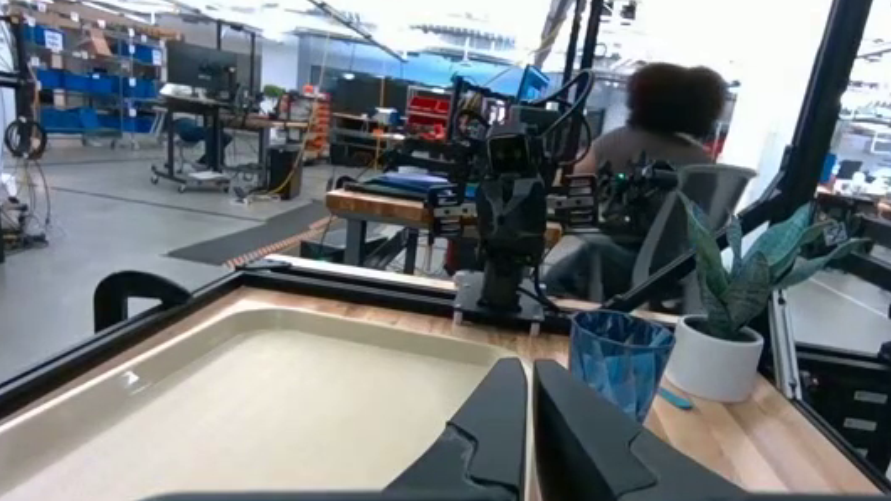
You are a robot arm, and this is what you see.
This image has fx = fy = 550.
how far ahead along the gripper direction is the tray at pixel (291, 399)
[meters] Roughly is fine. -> 0.33 m.
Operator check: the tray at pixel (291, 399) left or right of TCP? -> Left.
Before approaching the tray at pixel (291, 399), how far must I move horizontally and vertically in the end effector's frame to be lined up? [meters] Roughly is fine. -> 0.19 m to the left and 0.20 m down.
